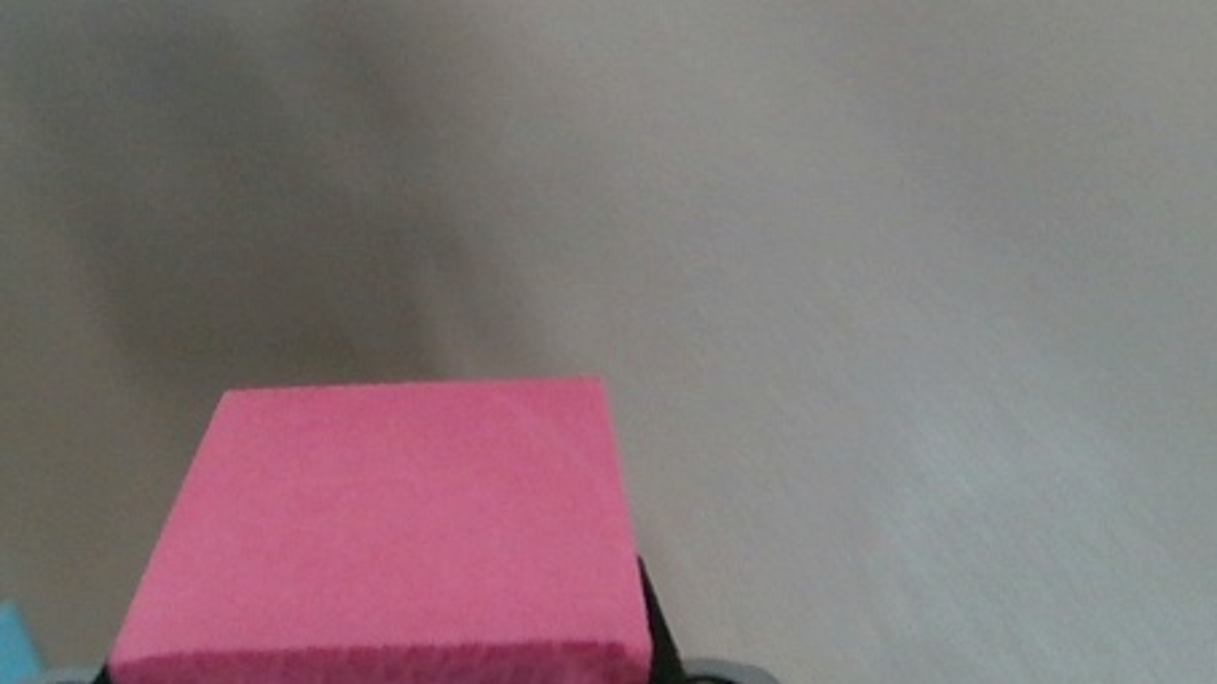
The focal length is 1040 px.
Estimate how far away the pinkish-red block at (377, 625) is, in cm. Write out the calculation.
True span ~ 6.0 cm
Opposite edges: (120, 633), (645, 617)
Span in the image = sqrt((645 - 120)**2 + (633 - 617)**2) = 525 px
Distance = focal length * true span / span in the image = 1040 * 6.0 / 525 = 11.9 cm
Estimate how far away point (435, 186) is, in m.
0.28
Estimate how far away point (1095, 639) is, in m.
0.25
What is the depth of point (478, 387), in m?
0.17
